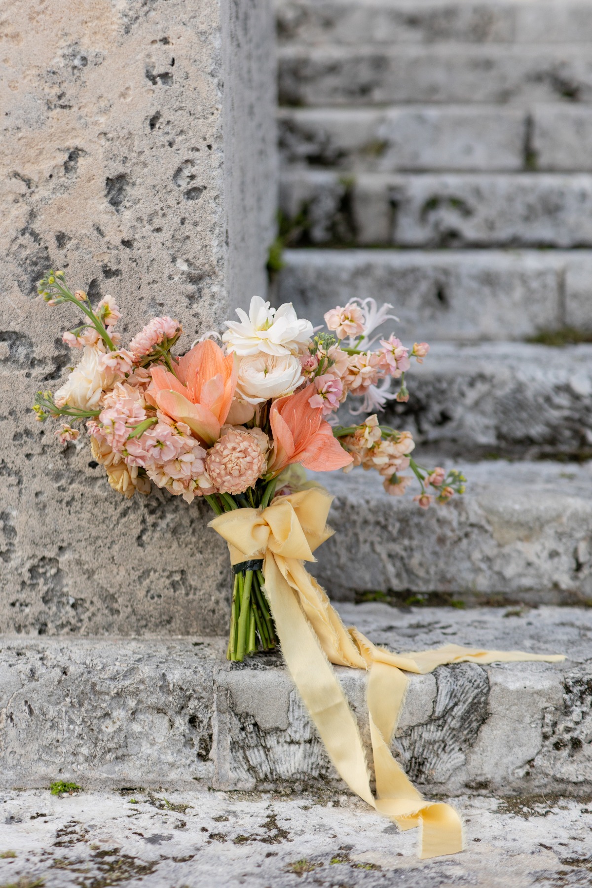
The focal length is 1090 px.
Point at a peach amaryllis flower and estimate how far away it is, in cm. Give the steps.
Position in the image: (197, 390)
Opposite edges: (184, 422), (215, 343)
Span in pixels = sqrt((215 - 184)^2 + (422 - 343)^2) = 85 px
Real span: about 8.2 cm
Depth = focal length * real span / span in pixels = 1090 * 8.2 / 85 = 105.2 cm
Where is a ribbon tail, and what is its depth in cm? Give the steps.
Position in the image: (317, 684)
Opposite edges: (268, 550), (373, 804)
Span in pixels = sqrt((373 - 268)^2 + (804 - 550)^2) = 275 px
Real span: about 27.6 cm
Depth = focal length * real span / span in pixels = 1090 * 27.6 / 275 = 109.4 cm
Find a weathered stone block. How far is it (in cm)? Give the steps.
Position in the image: (435, 289)
Opposite edges: (280, 279), (560, 295)
Span in pixels = sqrt((560 - 280)^2 + (295 - 279)^2) = 280 px
Real span: about 45.4 cm
Depth = focal length * real span / span in pixels = 1090 * 45.4 / 280 = 176.7 cm
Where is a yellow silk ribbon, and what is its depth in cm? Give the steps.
Position in the image: (345, 649)
Opposite edges: (260, 510), (449, 852)
Span in pixels = sqrt((449 - 260)^2 + (852 - 510)^2) = 391 px
Real span: about 39.4 cm
Depth = focal length * real span / span in pixels = 1090 * 39.4 / 391 = 109.8 cm
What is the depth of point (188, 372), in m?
1.083
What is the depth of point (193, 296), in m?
1.138
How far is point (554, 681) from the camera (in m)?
1.118
